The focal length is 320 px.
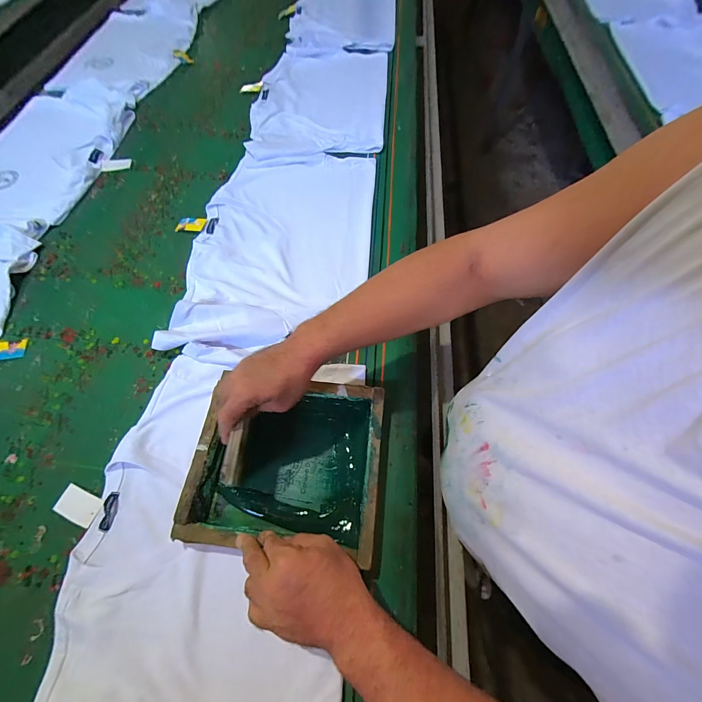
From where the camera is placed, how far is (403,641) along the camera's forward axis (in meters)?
0.294

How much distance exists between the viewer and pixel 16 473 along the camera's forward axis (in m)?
0.482

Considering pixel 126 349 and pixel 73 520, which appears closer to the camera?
pixel 73 520

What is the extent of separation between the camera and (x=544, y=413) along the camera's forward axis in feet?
0.923

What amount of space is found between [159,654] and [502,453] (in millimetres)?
463

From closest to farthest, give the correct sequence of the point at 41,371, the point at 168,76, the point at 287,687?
the point at 287,687 < the point at 41,371 < the point at 168,76

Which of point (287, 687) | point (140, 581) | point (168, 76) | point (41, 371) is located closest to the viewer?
point (287, 687)

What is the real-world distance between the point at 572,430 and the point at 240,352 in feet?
1.571

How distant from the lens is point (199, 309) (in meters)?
0.565

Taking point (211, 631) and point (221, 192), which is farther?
point (221, 192)

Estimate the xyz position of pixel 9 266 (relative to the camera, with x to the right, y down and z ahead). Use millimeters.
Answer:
(-685, -169, 637)

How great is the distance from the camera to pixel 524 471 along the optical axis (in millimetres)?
287

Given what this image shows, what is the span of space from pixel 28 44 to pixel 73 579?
5.245 feet

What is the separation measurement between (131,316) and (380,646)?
0.641 meters

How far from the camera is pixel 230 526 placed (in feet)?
1.473

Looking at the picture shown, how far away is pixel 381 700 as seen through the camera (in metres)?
0.276

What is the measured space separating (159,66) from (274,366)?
122.5cm

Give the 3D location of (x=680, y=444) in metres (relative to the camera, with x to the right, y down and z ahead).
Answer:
(0.192, 0.055, 0.186)

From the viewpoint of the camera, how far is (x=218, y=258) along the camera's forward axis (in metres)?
0.643

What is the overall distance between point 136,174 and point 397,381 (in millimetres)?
826

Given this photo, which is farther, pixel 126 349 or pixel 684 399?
pixel 126 349

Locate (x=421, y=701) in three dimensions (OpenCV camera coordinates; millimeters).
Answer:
(58, 290, 263)

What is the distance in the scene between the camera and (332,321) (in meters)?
0.391
